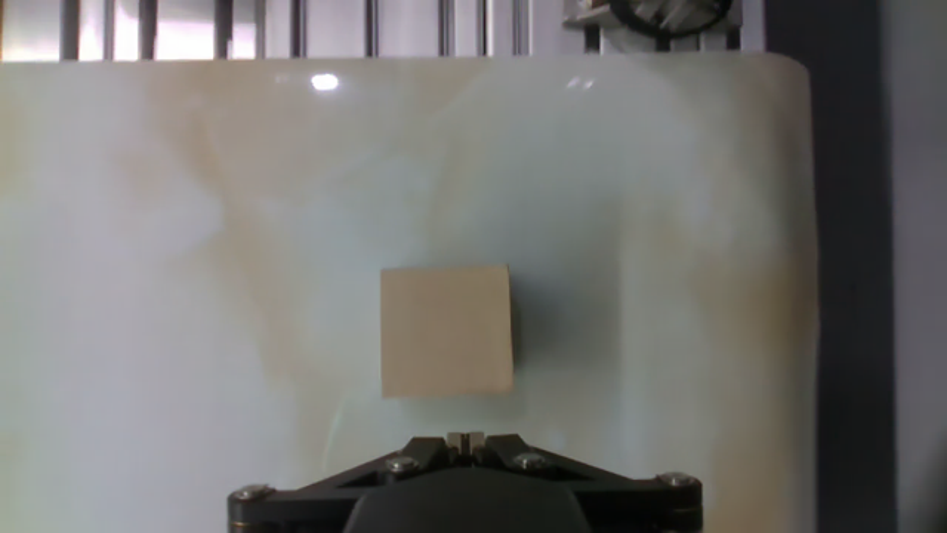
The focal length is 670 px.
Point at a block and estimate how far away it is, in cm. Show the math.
Location: (449, 332)
Opposite edges: (381, 331), (515, 331)
Apparent size = 515 - 381 = 134 px
Actual size ≈ 6.0 cm
Distance = focal length * actual size / apparent size = 670 * 6.0 / 134 = 30.0 cm
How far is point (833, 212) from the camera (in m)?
0.451
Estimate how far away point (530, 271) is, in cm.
36.5
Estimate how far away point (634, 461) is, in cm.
36.2
